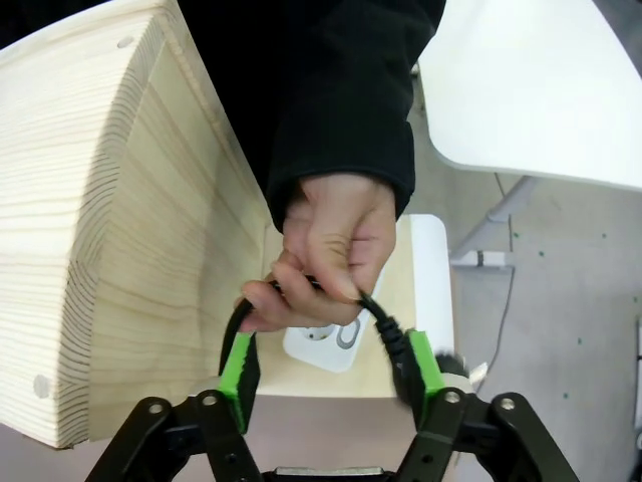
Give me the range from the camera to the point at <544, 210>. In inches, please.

Maybe 53.1 in.

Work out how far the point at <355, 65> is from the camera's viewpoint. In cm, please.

About 21.7 cm.

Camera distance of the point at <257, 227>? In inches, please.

It's 14.3 in away.

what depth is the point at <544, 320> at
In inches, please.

48.1 in or so.

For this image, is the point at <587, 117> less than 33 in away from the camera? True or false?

true

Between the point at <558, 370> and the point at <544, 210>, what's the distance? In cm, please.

approx 67.0 cm

